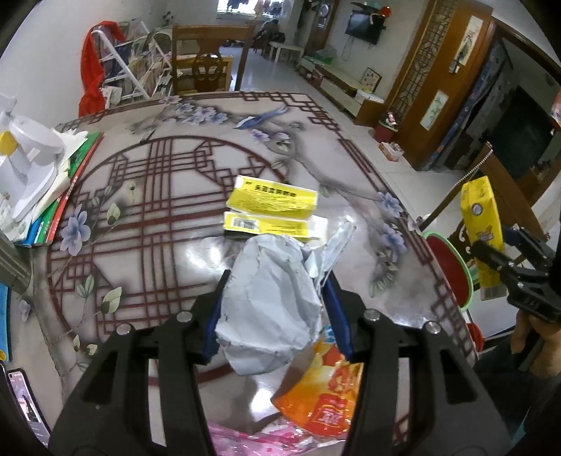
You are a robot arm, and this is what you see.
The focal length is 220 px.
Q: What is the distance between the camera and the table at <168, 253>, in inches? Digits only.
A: 9.8
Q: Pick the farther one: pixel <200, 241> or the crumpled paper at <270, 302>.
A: pixel <200, 241>
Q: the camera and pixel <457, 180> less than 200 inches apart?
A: Yes
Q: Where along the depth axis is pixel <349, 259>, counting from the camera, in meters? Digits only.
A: 0.300
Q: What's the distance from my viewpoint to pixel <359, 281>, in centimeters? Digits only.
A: 28.1
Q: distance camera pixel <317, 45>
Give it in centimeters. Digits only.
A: 303.3
